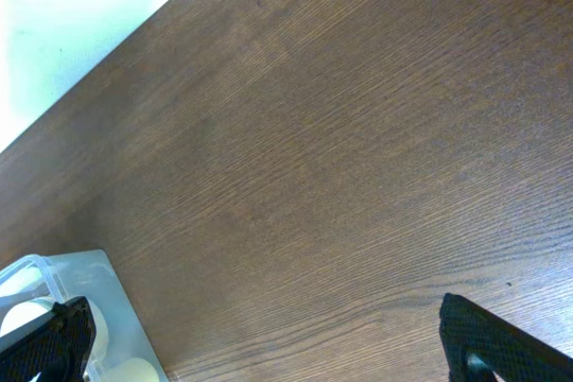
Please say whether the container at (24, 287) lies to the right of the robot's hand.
No.

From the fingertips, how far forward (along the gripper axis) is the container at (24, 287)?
Approx. 26.2 cm.

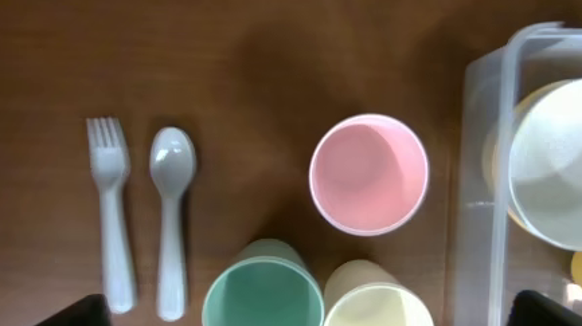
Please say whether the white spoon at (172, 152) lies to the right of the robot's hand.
No.

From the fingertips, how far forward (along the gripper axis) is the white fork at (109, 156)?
Approx. 24.2 cm.

